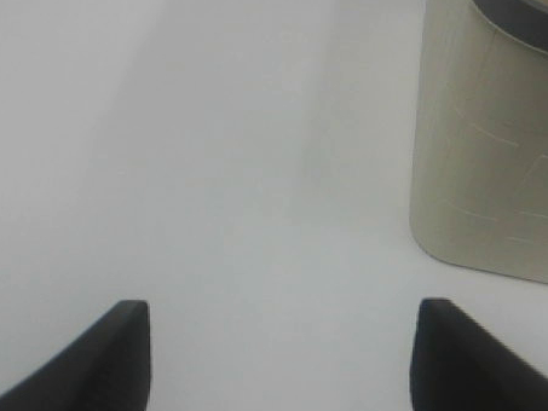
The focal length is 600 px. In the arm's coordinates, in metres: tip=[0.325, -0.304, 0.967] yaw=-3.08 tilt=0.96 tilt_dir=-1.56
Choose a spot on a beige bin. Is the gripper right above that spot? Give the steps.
Beige bin: pixel (541, 152)
Where the gripper would land: below the picture
Gap right in the picture ~ 0.141 m
Gap up in the picture ~ 0.138 m
Picture right, in the arm's axes = (cos(yaw), sin(yaw)) = (cos(-3.08), sin(-3.08)) = (-0.998, -0.062)
Picture up, in the arm's axes = (-sin(yaw), cos(yaw)) = (0.062, -0.998)
Move = gap right * picture right + gap up * picture up = 0.141 * (-0.998, -0.062) + 0.138 * (0.062, -0.998) = (-0.132, -0.146) m
Target = tip + move = (0.325, -0.304) + (-0.132, -0.146) = (0.193, -0.450) m
Distance to move = sqrt((-0.132)**2 + (-0.146)**2) = 0.197 m
Lined up (within 0.02 m)? 0.197 >= 0.02, so no
